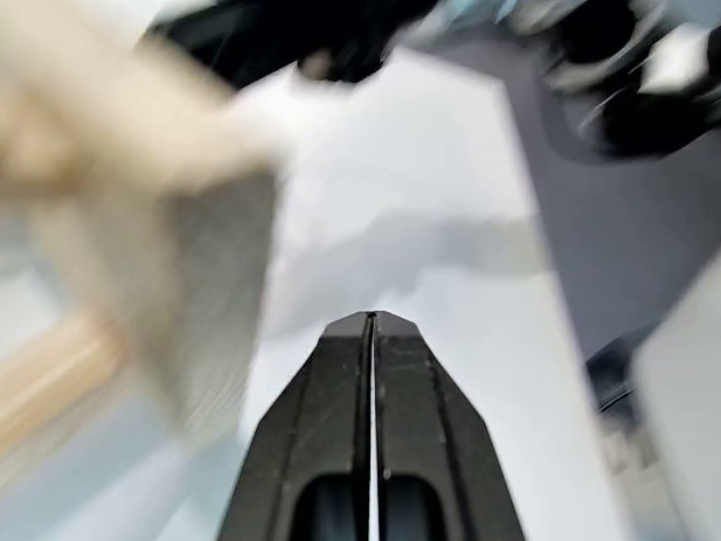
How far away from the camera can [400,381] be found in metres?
0.063

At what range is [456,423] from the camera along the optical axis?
0.190ft

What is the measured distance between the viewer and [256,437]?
0.058m

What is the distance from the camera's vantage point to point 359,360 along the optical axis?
6.9 cm

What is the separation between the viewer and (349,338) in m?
0.075

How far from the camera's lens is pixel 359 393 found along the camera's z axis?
0.204 ft

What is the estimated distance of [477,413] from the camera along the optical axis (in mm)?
60

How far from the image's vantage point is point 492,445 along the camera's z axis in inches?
2.21
